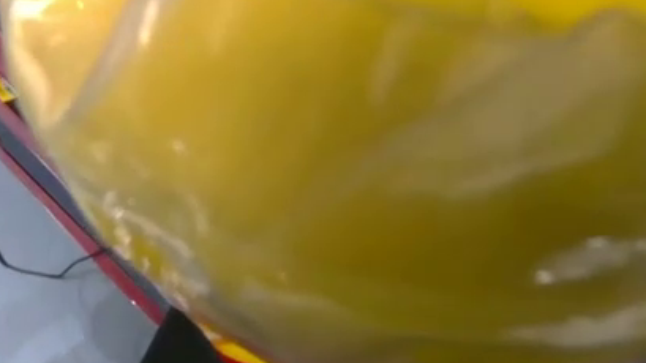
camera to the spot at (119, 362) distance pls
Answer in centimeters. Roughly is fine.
It's 113 centimeters away.
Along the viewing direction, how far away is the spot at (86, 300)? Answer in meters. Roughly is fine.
Looks like 1.19 meters.
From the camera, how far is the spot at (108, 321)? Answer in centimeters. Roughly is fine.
117 centimeters.
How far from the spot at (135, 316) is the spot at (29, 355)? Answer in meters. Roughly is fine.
My estimate is 0.24 meters.
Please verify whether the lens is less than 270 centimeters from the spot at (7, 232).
yes
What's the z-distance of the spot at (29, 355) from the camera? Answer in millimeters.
I'd say 1138 millimeters.
